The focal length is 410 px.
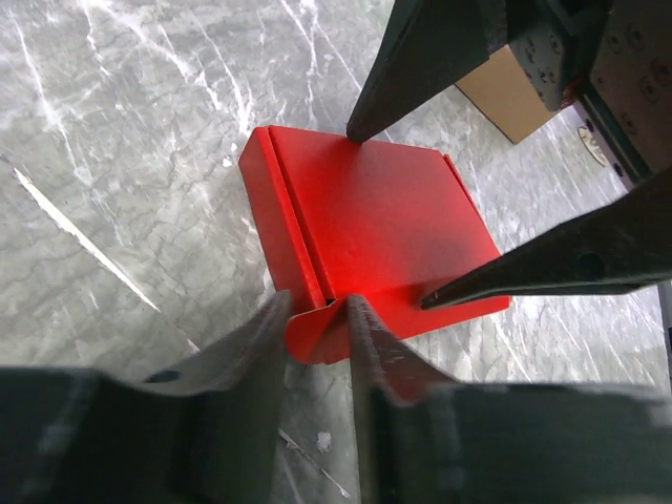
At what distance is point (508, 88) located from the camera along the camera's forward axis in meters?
0.354

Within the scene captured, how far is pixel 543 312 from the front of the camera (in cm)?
28.2

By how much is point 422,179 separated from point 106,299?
15.7cm

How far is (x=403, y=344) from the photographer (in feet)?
0.316

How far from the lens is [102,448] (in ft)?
0.124

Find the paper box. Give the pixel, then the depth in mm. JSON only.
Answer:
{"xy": [378, 210], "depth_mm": 182}

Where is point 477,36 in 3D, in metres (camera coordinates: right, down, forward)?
(0.057, -0.087, 0.162)

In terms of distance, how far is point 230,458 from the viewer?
68 mm

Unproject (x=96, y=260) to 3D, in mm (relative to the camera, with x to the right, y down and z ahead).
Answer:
(-78, 2, 133)

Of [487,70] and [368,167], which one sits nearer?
[368,167]

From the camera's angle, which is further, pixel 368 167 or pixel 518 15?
pixel 368 167

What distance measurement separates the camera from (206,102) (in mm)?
191

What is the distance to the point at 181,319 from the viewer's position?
5.53 inches

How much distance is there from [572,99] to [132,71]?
17.9cm

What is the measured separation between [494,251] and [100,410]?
210 mm

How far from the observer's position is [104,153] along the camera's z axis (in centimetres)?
15.1

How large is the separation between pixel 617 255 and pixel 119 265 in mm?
144

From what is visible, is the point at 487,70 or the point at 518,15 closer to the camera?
the point at 518,15
